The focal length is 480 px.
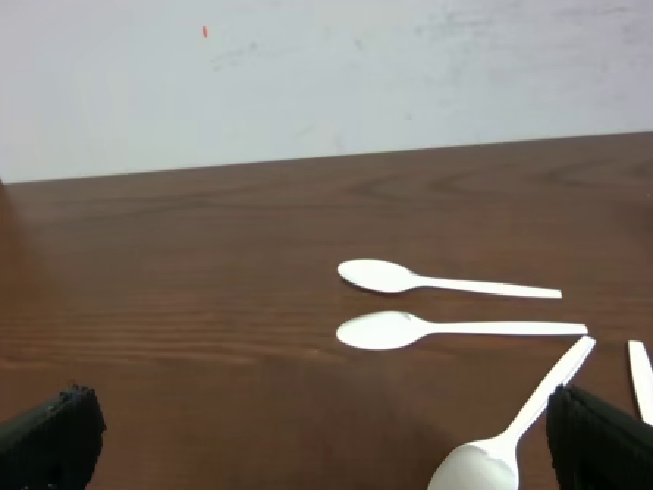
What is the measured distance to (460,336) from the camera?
13.00 inches

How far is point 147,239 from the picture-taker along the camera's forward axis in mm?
490

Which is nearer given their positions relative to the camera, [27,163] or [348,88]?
[348,88]

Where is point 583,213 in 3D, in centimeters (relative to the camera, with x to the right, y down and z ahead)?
(23.6, -2.9, 43.9)

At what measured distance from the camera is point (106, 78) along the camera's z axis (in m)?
0.568

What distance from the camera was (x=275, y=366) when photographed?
327 mm

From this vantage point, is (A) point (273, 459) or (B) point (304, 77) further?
(B) point (304, 77)

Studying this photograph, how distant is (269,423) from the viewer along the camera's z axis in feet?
0.948

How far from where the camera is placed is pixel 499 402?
0.283 m

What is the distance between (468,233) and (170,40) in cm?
39.3

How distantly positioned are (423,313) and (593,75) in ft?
1.205

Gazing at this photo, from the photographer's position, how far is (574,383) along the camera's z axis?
0.289 metres

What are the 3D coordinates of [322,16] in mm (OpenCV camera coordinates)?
(-5, -245, 511)

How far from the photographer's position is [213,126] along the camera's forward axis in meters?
0.593

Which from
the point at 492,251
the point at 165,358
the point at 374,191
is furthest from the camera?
the point at 374,191

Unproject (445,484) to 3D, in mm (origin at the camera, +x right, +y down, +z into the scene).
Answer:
(61, 123, 243)

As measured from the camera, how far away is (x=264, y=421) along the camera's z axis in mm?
290

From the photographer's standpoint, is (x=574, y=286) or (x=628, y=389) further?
(x=574, y=286)

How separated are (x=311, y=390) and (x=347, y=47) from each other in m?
0.383

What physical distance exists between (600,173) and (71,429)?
53.7 cm

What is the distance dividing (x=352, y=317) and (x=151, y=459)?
164mm

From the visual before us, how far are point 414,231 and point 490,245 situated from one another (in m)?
0.069

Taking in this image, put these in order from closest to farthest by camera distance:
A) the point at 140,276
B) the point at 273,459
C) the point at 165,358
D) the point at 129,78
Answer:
1. the point at 273,459
2. the point at 165,358
3. the point at 140,276
4. the point at 129,78
